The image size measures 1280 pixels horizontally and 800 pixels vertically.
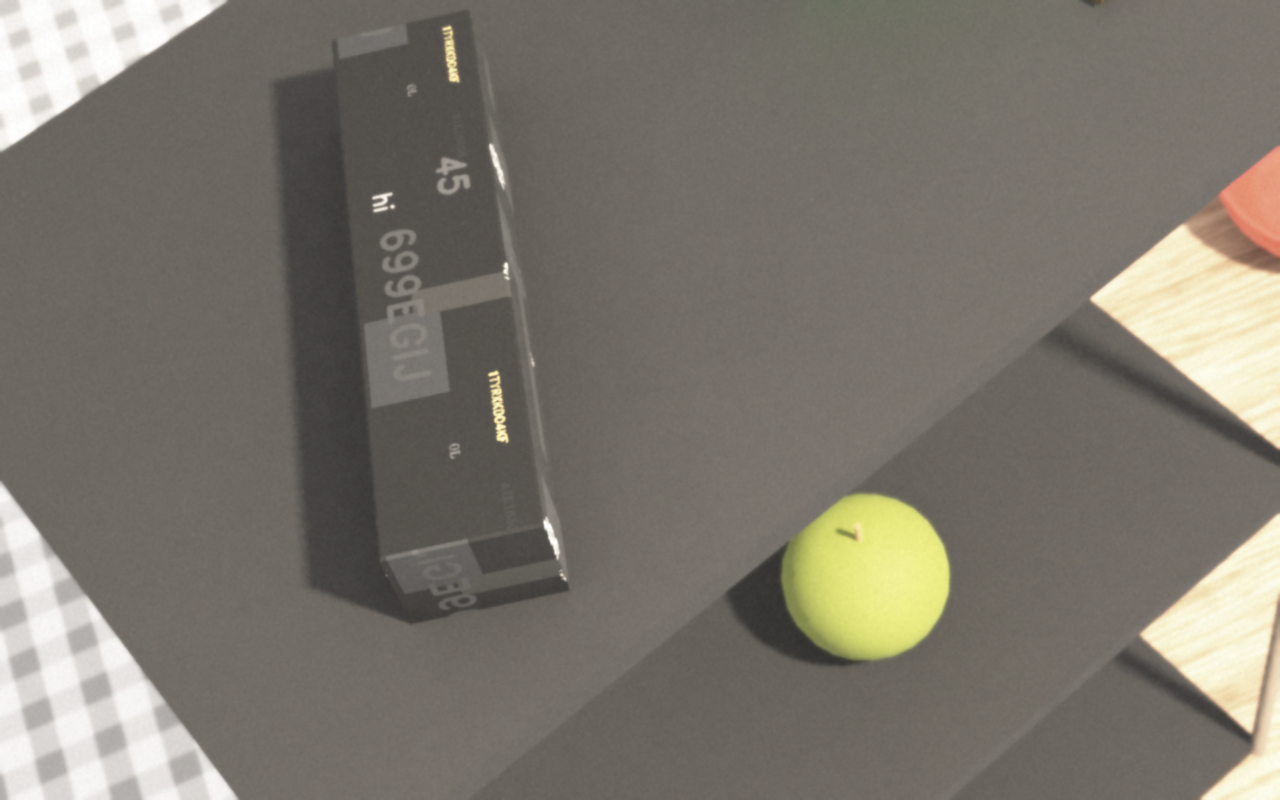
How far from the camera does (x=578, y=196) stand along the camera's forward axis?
2.092 feet

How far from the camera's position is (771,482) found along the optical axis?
572 millimetres

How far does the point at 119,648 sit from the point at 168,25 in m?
0.786

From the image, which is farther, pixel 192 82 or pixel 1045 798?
pixel 1045 798

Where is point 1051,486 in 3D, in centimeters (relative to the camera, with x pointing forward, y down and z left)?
(85.0, 3.5, -16.6)

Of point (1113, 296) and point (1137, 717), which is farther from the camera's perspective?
point (1113, 296)

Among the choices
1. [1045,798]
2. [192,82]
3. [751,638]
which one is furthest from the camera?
[1045,798]

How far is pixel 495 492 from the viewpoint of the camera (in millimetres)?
541

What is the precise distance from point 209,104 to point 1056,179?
0.891 ft

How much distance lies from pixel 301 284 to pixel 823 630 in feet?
0.852

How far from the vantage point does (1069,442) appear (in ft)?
2.822

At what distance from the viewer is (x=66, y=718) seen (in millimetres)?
1911

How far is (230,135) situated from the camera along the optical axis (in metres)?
0.674

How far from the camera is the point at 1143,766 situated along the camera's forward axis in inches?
41.31

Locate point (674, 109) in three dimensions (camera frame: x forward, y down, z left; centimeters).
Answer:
(65.0, -8.9, -1.1)

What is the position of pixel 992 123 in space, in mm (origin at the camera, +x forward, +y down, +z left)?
(627, -82, -105)

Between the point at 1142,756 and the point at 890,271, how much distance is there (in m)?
0.528

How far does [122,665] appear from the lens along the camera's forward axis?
6.337 feet

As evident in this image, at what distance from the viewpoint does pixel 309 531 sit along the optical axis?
587mm

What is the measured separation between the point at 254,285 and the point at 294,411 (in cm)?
5.0

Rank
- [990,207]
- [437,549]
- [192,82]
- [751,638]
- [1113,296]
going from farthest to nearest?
[1113,296], [751,638], [192,82], [990,207], [437,549]

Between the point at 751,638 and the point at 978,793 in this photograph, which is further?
the point at 978,793

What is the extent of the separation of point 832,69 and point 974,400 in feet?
0.865
